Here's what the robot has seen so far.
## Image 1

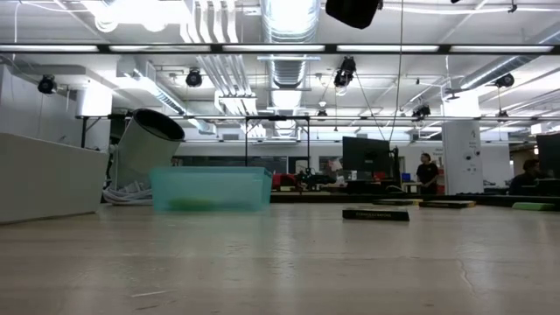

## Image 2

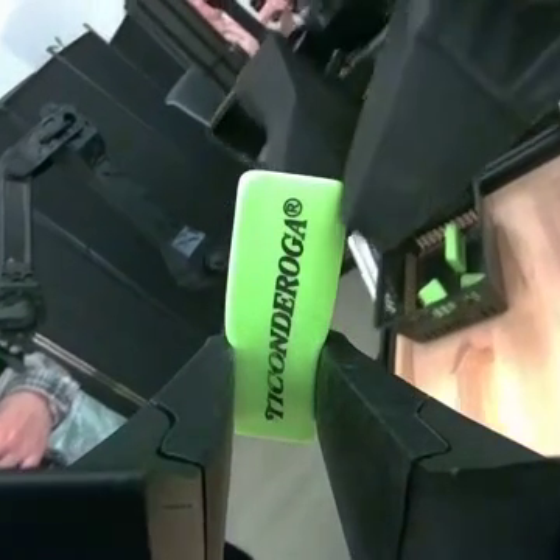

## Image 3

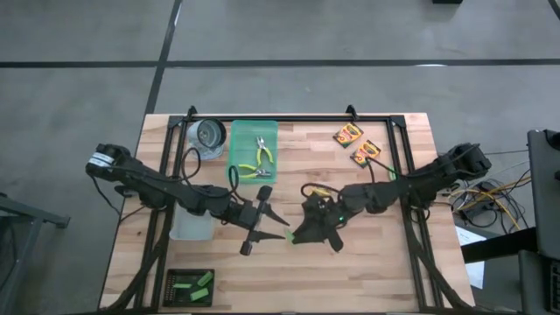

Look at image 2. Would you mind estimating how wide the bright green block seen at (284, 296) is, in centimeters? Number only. 2.0
